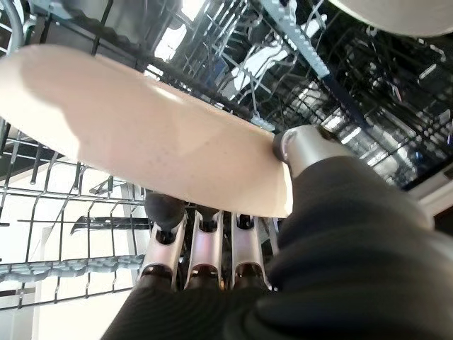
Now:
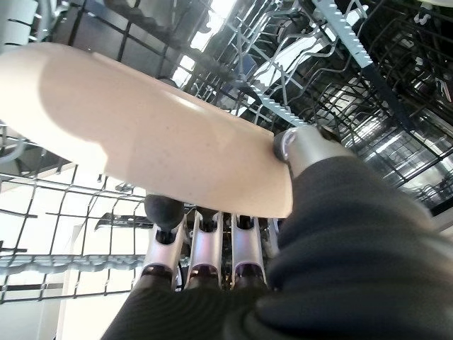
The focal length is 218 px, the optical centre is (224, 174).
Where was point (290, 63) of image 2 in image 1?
[258, 69]
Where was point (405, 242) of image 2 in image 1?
on the gripper
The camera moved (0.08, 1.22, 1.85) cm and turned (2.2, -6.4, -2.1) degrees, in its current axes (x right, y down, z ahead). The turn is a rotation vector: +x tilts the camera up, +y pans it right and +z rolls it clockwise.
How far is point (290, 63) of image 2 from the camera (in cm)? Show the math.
Same point in image 1: (258, 69)
Lens distortion: small
With the camera's turn undone = (258, 69) rotated by (-2.2, 6.4, 2.1) degrees = (286, 78)
Disparity in y = 78 - 63 = 15 px
Pixels from centre = 78 - 174 = -96 px
Depth = (focal length * move down - pixels from centre * move ahead) / disparity = (218 * 1.22 - (-96) * 1.85) / 15 = (265.96 - (-177.6)) / 15 = 443.56 / 15 = 29.6 cm
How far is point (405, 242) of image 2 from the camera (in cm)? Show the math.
Same point in image 1: it moves with the camera, so can't triangulate
Estimated depth ≈ 4.3 cm
